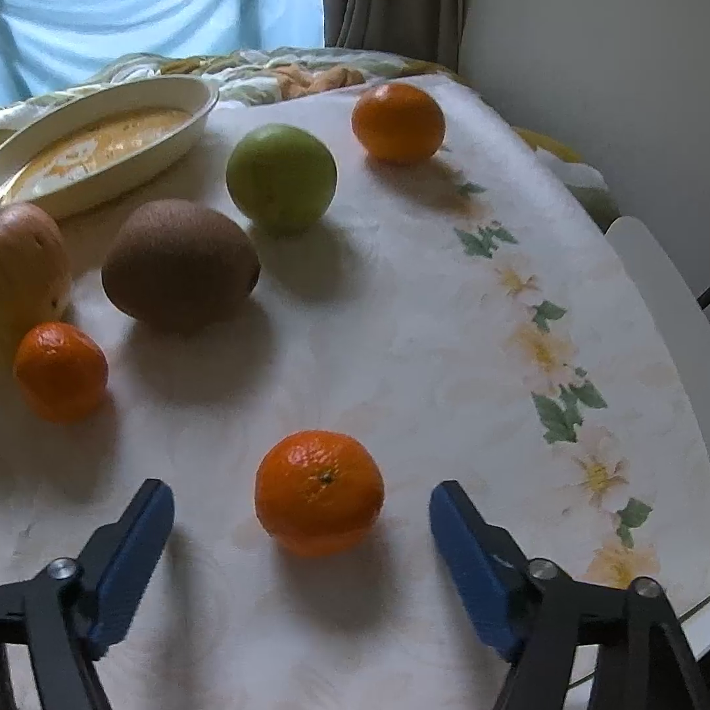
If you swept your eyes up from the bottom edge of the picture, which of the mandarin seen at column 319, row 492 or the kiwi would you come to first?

The mandarin.

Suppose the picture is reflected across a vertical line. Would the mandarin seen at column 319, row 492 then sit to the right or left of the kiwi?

Left.

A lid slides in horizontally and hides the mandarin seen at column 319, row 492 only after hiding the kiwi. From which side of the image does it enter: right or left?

Left.

